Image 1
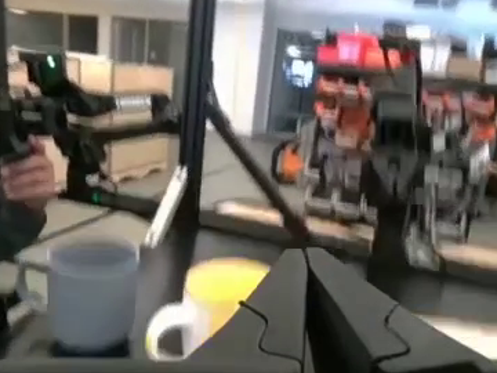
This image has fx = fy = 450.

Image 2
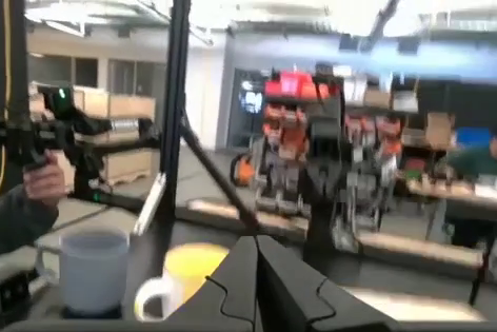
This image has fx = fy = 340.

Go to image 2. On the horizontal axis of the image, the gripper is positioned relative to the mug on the right.
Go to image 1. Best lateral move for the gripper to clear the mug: right.
